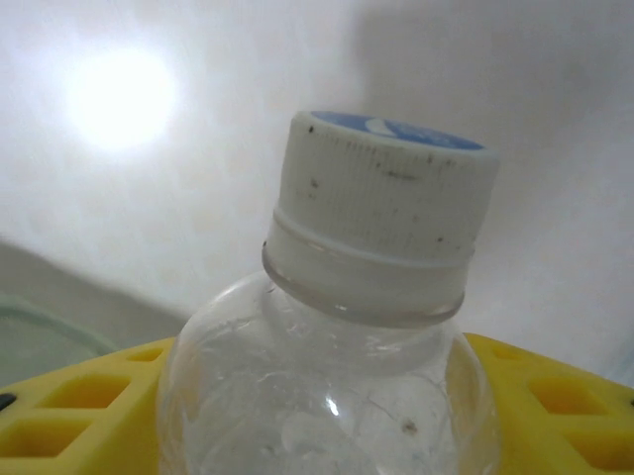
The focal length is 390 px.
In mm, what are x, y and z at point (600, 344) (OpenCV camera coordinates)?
(476, 182, 640)

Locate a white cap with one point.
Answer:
(381, 223)

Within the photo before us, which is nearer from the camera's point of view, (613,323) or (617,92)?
(617,92)

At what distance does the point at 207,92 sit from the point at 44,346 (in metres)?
0.262

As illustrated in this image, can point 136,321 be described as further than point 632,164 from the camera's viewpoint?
No

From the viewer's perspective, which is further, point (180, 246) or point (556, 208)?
point (556, 208)

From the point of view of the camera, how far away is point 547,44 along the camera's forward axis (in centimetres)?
40.3

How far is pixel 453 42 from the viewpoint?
379 mm

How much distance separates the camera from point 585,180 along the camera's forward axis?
19.31 inches

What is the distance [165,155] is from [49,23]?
5.20 inches

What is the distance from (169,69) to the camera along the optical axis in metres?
0.338

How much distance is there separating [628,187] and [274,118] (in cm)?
48.2

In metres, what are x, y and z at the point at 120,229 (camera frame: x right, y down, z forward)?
(-0.193, -0.007, 0.381)

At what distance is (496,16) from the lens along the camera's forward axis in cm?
37.9

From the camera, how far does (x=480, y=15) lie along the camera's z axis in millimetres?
375

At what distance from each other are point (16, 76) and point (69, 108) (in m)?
0.042

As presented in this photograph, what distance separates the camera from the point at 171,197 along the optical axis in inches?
15.01

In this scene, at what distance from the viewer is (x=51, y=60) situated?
31.7 centimetres
